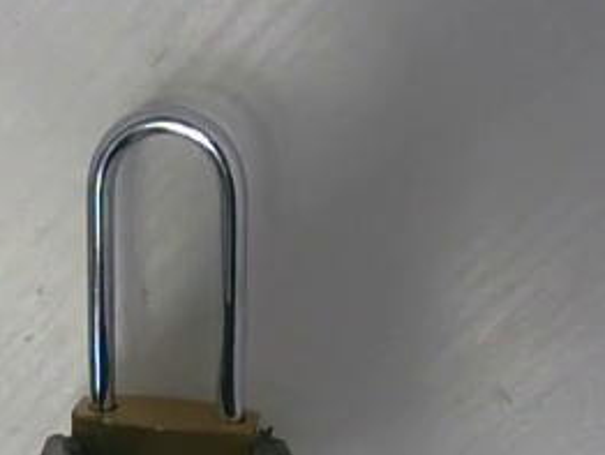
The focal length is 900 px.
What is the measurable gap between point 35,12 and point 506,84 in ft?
0.23

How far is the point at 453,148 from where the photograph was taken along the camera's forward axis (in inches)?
5.40

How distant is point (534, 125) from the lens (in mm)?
136

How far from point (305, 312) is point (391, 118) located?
0.03 meters

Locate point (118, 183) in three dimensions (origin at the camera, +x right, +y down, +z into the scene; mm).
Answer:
(-29, -7, 142)

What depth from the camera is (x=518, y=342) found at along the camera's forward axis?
0.472ft

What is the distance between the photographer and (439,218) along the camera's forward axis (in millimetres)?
140

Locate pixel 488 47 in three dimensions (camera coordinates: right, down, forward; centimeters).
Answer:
(2.5, -2.5, 13.4)

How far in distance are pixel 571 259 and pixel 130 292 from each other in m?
0.07

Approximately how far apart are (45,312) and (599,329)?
0.290ft

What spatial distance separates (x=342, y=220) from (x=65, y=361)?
0.174 feet

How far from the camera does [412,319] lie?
0.14 meters

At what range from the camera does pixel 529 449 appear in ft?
0.48

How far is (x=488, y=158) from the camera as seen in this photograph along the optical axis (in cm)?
13.7

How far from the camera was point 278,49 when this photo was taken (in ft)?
0.44

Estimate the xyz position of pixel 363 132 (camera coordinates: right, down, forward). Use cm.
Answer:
(0.9, -1.4, 13.7)

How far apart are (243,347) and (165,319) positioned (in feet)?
0.05

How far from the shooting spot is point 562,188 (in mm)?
138
